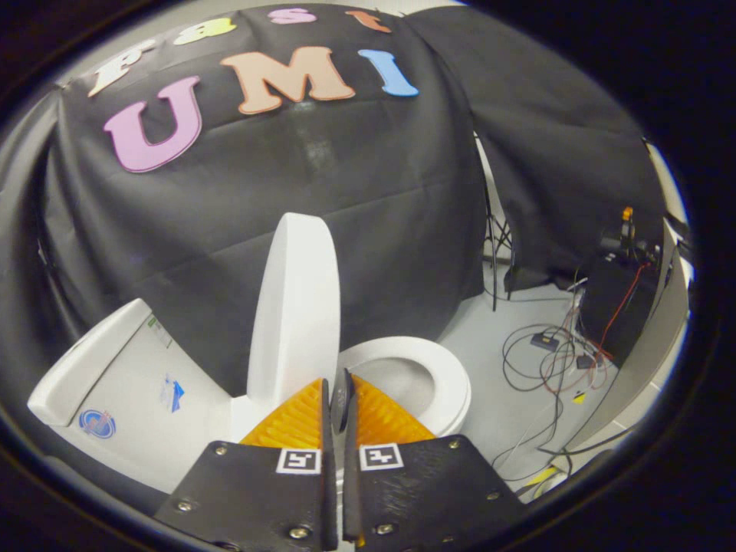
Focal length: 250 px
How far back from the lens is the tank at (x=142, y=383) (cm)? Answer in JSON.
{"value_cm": 19.8}
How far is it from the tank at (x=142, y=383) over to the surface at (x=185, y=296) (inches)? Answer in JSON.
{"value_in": 17.4}
